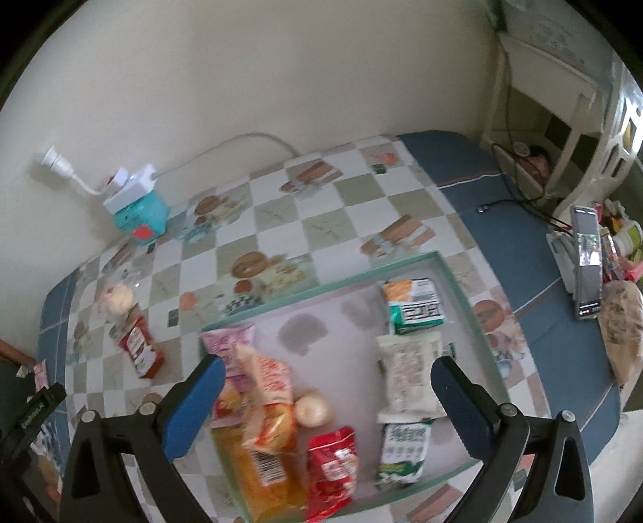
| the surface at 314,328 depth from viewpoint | 269 mm |
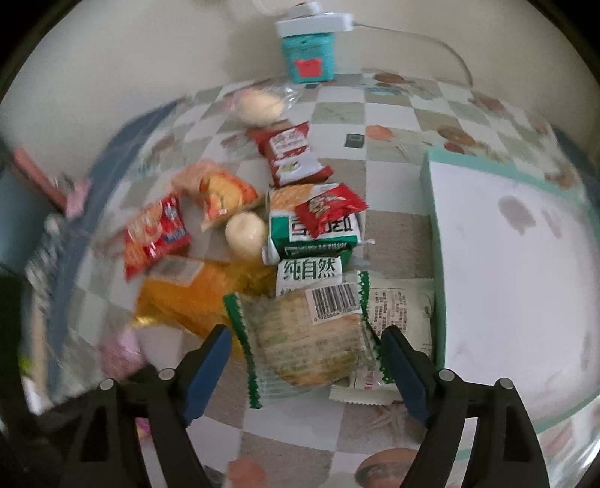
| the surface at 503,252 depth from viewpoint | 143 mm |
